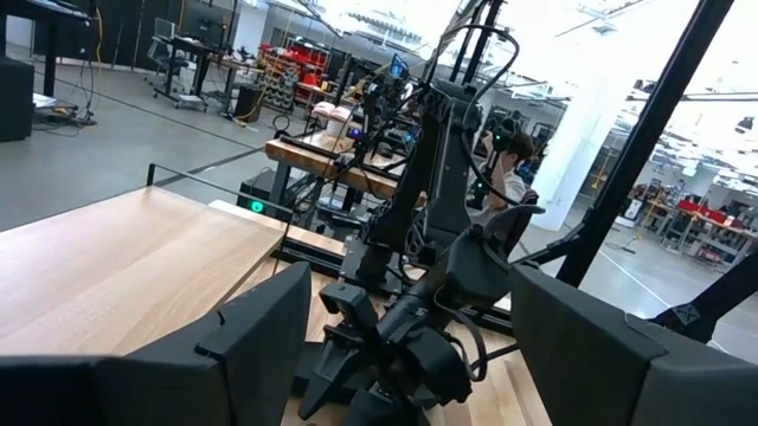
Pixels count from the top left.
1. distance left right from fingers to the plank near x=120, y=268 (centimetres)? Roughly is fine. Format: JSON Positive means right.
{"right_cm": -24}
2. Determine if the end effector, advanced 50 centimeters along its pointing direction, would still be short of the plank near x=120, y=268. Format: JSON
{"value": false}
